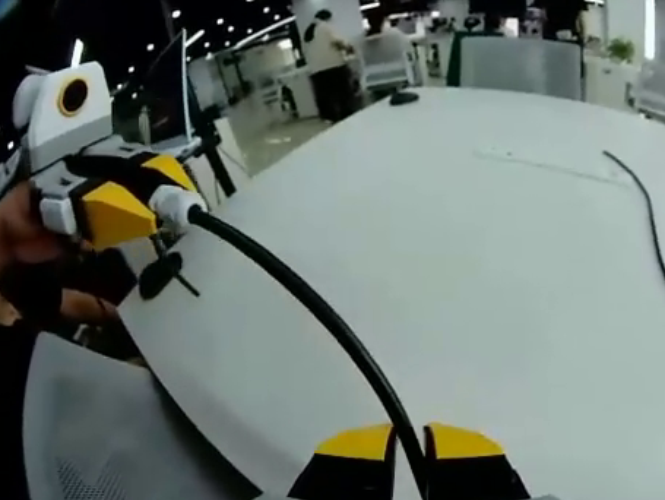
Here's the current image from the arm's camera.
### What distance is there between the gland @ (177, 205) and the surface at (215, 110) in cm? No need to be exact. Write numbers in words.
five hundred thirty-nine centimetres

### Is the gland @ (177, 205) more than 9 centimetres from where the picture was taken? (yes/no)
yes

### Let me know whether the surface at (407, 145) is farther from the camera than 43 centimetres. (yes/no)
yes

### What's the distance from my viewpoint to the surface at (180, 255) in cm? No need to be exact. Write numbers in words.
fifty-two centimetres

### The surface at (654, 275) — depth in cm? No need to be exact. Write numbers in words.
twenty centimetres

### Quick sanity check: the surface at (518, 48) more than 30 centimetres out from the camera? (yes/no)
yes

### how far away is the surface at (553, 418) from the camera in this shot
I need it in cm. No need to be exact. Write numbers in words.
sixteen centimetres

### Figure out whether the surface at (215, 110) or the surface at (396, 361) is nearer the camera.
the surface at (396, 361)

